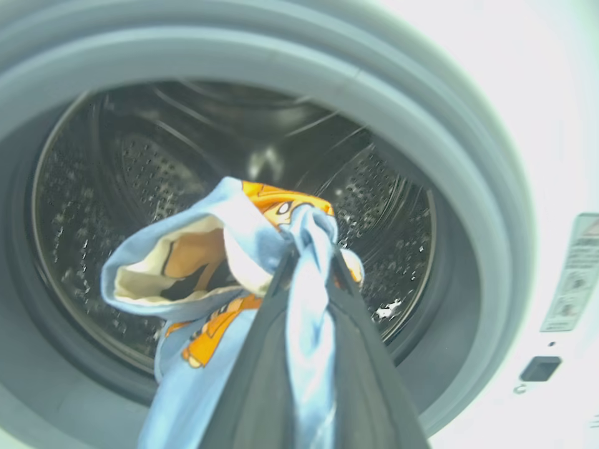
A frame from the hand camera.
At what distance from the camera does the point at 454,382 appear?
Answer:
It's about 19.3 cm away.
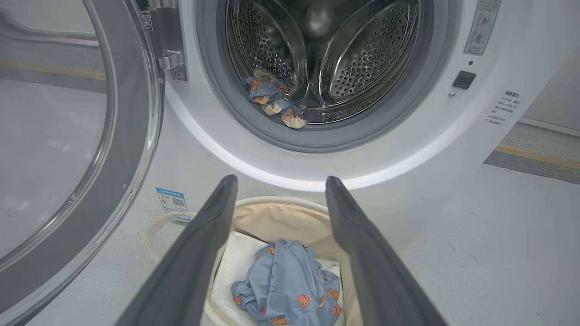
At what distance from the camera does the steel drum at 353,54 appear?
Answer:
It's about 59.5 cm away.
